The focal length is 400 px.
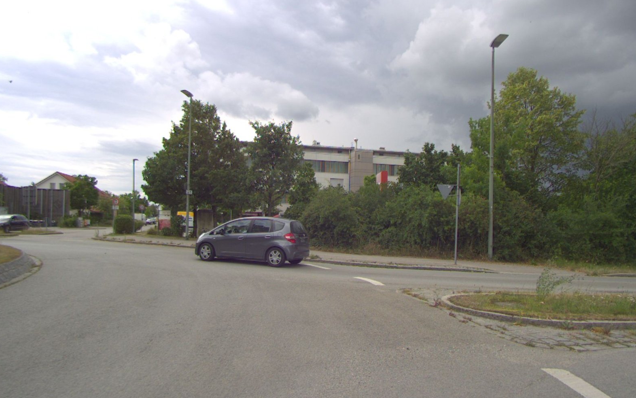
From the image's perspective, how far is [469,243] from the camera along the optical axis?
16.3 meters

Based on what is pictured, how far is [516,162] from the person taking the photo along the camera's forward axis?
19172 mm

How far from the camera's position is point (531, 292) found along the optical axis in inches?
280

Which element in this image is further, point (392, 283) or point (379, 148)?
point (379, 148)

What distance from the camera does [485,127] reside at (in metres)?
18.3

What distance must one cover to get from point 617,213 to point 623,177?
1428 millimetres

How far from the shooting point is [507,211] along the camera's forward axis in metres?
16.3

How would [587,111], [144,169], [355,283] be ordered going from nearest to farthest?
[355,283] < [587,111] < [144,169]

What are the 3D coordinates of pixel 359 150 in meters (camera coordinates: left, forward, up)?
(-7.22, 71.33, 8.31)

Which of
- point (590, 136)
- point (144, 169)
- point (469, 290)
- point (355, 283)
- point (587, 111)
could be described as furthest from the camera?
point (144, 169)

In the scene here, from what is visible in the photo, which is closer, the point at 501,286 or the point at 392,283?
the point at 501,286

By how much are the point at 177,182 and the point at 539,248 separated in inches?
797

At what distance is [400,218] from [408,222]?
544mm

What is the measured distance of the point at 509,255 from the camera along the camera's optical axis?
52.3 feet

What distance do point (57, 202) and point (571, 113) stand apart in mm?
63142

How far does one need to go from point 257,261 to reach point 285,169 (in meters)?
13.0

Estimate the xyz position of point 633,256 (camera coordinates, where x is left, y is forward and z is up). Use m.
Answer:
(-11.98, 15.57, -2.10)

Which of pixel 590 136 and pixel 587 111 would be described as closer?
pixel 587 111

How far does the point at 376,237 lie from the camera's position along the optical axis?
17.4 m

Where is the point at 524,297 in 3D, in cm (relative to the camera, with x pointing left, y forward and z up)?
(-334, 655, -154)

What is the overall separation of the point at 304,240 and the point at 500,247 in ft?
27.6

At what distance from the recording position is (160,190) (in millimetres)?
26108

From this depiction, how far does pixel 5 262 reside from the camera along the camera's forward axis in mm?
7600
